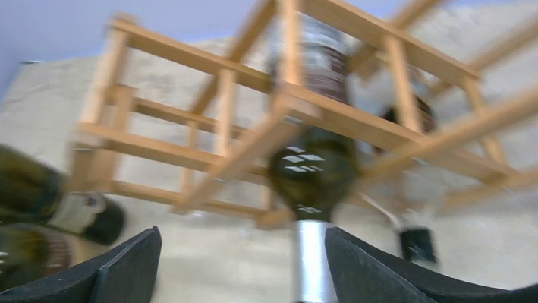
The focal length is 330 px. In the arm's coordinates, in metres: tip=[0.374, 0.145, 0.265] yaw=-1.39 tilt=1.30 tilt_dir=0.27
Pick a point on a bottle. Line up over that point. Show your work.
Bottle: pixel (1, 185)
Where the gripper would land: (319, 301)
Gap right in the image ≈ -0.266 m
Gap up in the image ≈ 0.094 m
Image right, in the arm's axes = (cos(yaw), sin(yaw)) = (cos(-1.39), sin(-1.39)) = (0.180, -0.984)
Image up, in the arm's axes = (-sin(yaw), cos(yaw)) = (0.984, 0.180)
Move = gap right * image right + gap up * image up = -0.266 * (0.180, -0.984) + 0.094 * (0.984, 0.180) = (0.045, 0.279) m
Goal = tip + move = (0.374, 0.145) + (0.045, 0.279) = (0.419, 0.424) m
Length of the move = sqrt(0.045^2 + 0.279^2) = 0.283 m
Lined up to begin with (within 0.02 m)? 0.283 >= 0.02, so no
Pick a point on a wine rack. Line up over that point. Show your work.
Wine rack: pixel (392, 48)
Where the gripper would land: (319, 301)
Gap right in the image ≈ 0.105 m
Gap up in the image ≈ 0.167 m
Image right, in the arm's axes = (cos(yaw), sin(yaw)) = (cos(-1.39), sin(-1.39)) = (0.180, -0.984)
Image up, in the arm's axes = (-sin(yaw), cos(yaw)) = (0.984, 0.180)
Move = gap right * image right + gap up * image up = 0.105 * (0.180, -0.984) + 0.167 * (0.984, 0.180) = (0.183, -0.073) m
Goal = tip + move = (0.374, 0.145) + (0.183, -0.073) = (0.557, 0.072) m
Length of the move = sqrt(0.183^2 + (-0.073)^2) = 0.197 m
Lined up to begin with (within 0.02 m)? 0.197 >= 0.02, so no
